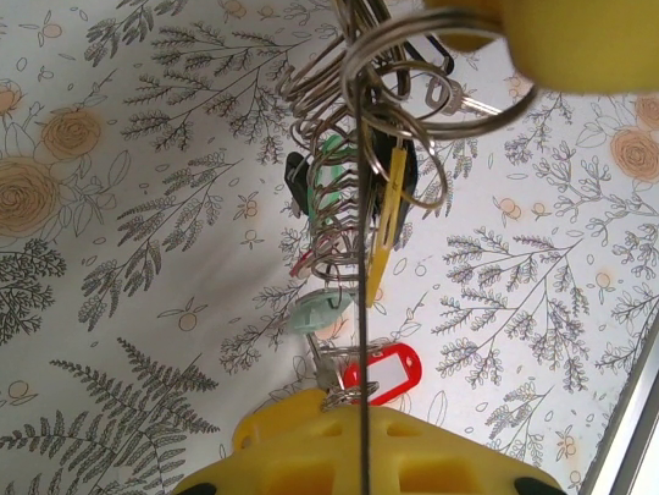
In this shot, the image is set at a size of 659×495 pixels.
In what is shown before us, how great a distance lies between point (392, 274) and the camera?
0.248 metres

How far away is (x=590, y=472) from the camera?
0.749ft

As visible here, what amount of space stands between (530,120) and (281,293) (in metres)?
0.192

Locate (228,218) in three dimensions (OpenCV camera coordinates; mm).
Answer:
(-51, -15, 246)

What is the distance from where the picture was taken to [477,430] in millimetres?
228

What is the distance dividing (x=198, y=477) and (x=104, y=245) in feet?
0.626

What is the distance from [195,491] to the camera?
0.208ft

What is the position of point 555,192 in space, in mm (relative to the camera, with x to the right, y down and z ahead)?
(137, -33, 280)

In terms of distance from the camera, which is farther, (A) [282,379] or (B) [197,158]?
(B) [197,158]

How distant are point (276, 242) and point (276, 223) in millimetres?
11

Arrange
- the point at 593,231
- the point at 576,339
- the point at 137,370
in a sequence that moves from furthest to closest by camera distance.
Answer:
the point at 593,231 → the point at 576,339 → the point at 137,370

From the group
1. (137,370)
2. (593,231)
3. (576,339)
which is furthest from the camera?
(593,231)

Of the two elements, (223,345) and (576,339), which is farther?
(576,339)

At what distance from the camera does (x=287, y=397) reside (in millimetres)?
216

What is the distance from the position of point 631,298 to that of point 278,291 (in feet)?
0.661

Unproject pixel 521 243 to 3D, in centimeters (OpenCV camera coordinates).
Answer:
(10.9, -0.2, 26.5)

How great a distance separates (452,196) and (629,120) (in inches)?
5.81

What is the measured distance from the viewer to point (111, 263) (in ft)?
0.756

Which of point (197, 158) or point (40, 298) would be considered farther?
point (197, 158)

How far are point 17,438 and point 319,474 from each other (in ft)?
0.616

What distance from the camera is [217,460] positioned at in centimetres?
20.9

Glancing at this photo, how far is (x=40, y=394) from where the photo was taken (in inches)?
8.20

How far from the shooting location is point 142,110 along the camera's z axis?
25.9 centimetres
